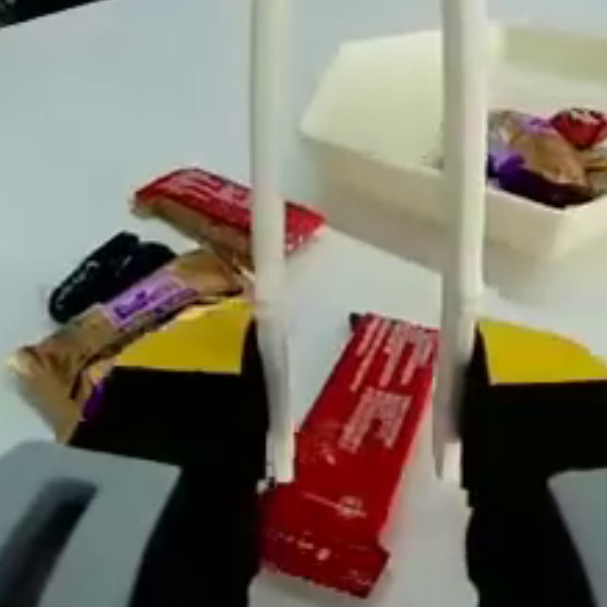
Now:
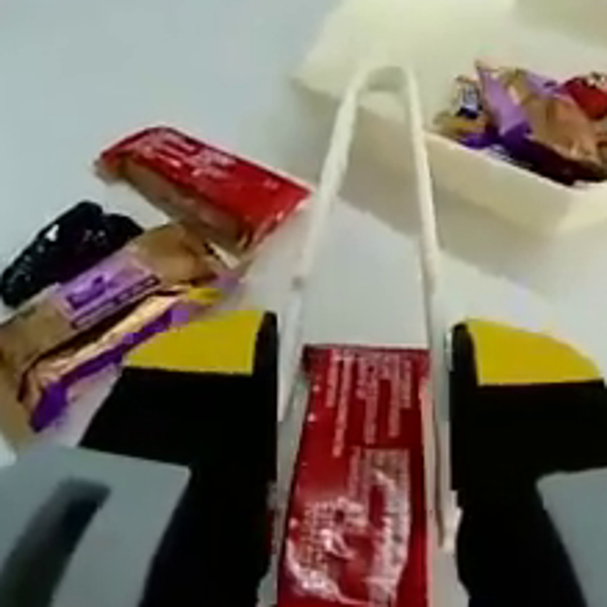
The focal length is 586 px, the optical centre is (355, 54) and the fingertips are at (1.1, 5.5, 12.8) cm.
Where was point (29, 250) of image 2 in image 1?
[74, 274]
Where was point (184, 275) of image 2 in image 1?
[218, 289]
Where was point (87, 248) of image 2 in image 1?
[127, 271]
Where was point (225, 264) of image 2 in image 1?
[251, 280]
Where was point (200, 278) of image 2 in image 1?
[232, 291]
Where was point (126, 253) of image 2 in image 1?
[164, 272]
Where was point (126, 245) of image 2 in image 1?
[163, 266]
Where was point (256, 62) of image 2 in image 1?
[268, 109]
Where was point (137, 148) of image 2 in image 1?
[168, 186]
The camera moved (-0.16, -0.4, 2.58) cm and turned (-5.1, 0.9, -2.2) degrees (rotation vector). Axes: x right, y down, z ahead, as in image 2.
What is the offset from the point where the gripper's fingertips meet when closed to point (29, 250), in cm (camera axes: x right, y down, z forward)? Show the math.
Match in image 1: (74, 274)
Lens distortion: large, but it has little effect on this depth
Corrected for the turn = (74, 274) rotated by (5.1, -0.9, 2.2) degrees = (64, 207)
Disparity in y = 207 - 250 = -43 px
Pixels from centre = 207 - 54 = 153 px
Depth = (focal length · move down - pixels from centre · move ahead) / disparity = (586 · (-0.4) - 153 · 2.58) / (-43) = (-234.4 - 394.74) / (-43) = -629.14 / (-43) = 14.6 cm
Right of the camera ≈ -9.6 cm
Down from the camera ≈ 5.8 cm
Offset = (right, down, depth) - fingertips = (-9.6, 5.8, 14.6) - (1.1, 5.5, 12.8) = (-10.7, 0.3, 1.8) cm
Between the fingers? no
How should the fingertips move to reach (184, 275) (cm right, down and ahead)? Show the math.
Match in image 1: (218, 289)
Lens distortion: large, but it has little effect on this depth
Corrected for the turn = (218, 289) rotated by (5.1, -0.9, 2.2) degrees = (205, 226)
Disparity in y = 226 - 275 = -49 px
Pixels from centre = 226 - 54 = 172 px
Depth = (focal length · move down - pixels from centre · move ahead) / disparity = (586 · (-0.4) - 172 · 2.58) / (-49) = (-234.4 - 443.76) / (-49) = -678.16 / (-49) = 13.8 cm
Right of the camera ≈ -4.4 cm
Down from the camera ≈ 5.7 cm
Offset = (right, down, depth) - fingertips = (-4.4, 5.7, 13.8) - (1.1, 5.5, 12.8) = (-5.5, 0.2, 1.0) cm
Between the fingers? no
